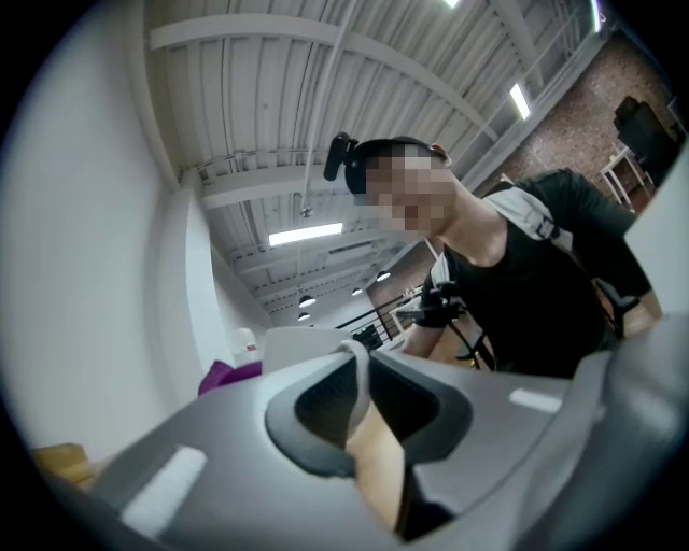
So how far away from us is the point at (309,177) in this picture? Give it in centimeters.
180
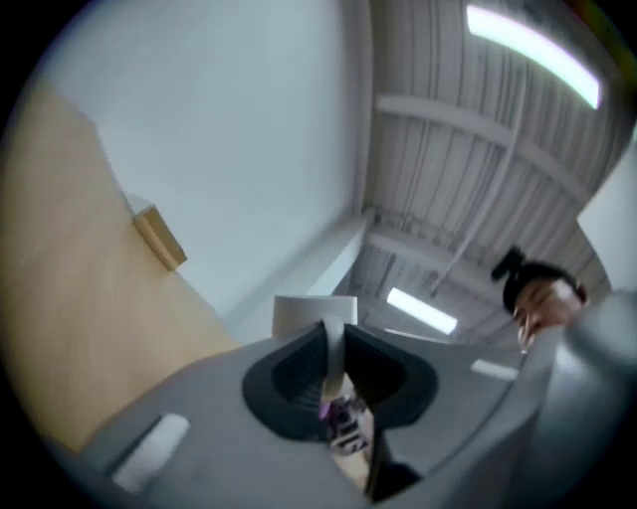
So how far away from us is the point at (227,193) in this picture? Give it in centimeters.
61
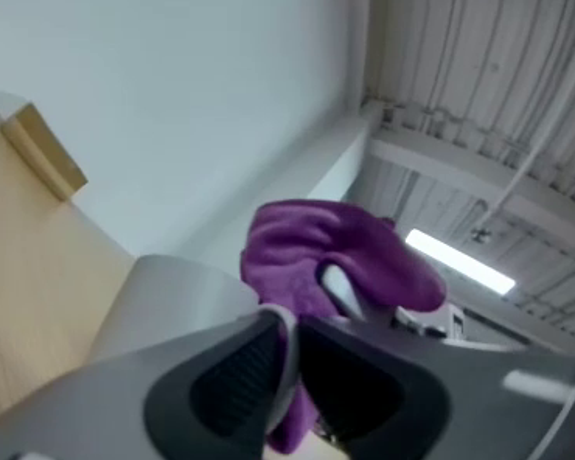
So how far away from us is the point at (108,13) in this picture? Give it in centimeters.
35
